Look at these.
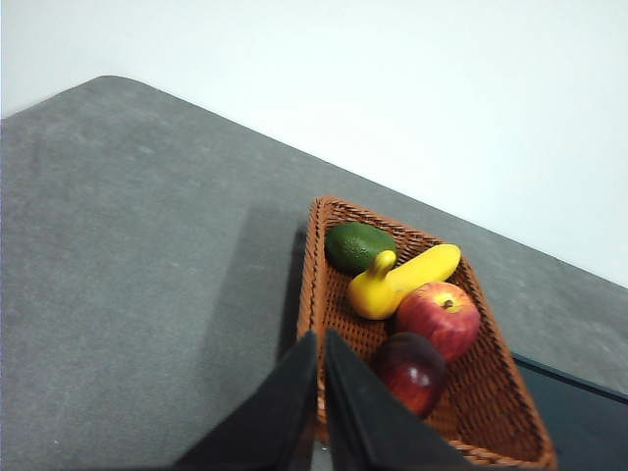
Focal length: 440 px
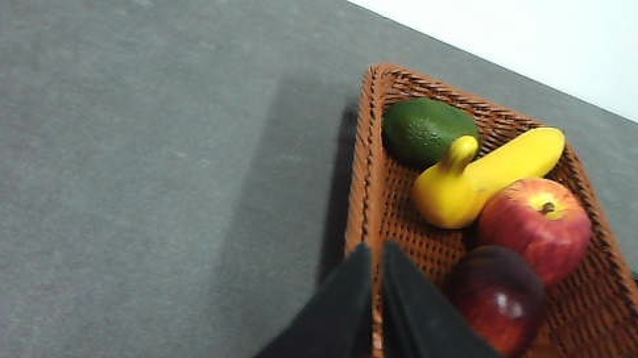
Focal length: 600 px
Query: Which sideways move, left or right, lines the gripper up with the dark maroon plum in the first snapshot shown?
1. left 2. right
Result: 2. right
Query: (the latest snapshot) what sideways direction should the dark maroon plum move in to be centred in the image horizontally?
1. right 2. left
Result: 2. left
